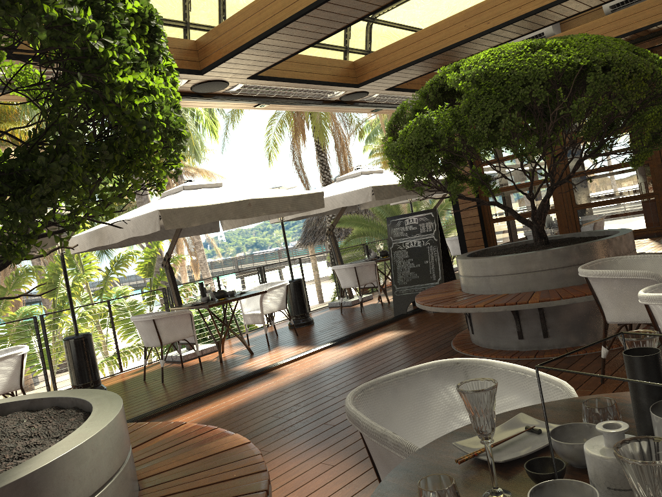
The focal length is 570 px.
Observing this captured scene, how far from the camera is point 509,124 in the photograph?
424 cm

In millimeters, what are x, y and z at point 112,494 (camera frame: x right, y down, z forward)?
(-689, 807, 1805)

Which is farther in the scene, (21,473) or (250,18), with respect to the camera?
(250,18)

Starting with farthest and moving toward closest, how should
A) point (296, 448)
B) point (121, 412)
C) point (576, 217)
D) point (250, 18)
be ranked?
point (576, 217)
point (250, 18)
point (296, 448)
point (121, 412)

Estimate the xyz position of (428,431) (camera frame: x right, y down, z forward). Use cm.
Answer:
(34, 68, 203)

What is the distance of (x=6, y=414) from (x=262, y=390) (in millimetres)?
2963

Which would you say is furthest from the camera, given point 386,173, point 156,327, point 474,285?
point 386,173

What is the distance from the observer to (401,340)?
20.9 ft

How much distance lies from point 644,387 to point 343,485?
7.53ft

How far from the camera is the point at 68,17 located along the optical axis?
51.0 inches

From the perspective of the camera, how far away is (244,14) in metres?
4.75

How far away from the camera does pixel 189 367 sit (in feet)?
23.5

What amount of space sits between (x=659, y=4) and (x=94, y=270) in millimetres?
10618

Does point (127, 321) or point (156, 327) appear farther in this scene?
point (127, 321)

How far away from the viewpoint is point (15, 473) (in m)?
1.53

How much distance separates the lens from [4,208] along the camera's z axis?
133 centimetres

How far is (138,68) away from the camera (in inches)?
62.2

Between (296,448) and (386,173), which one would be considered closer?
(296,448)

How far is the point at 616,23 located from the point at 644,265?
4150 millimetres

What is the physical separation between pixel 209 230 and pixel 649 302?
719 cm

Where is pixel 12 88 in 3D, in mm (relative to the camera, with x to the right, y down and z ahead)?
(-1394, -650, 2509)

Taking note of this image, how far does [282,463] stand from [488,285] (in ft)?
8.31

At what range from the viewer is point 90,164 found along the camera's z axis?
155 centimetres
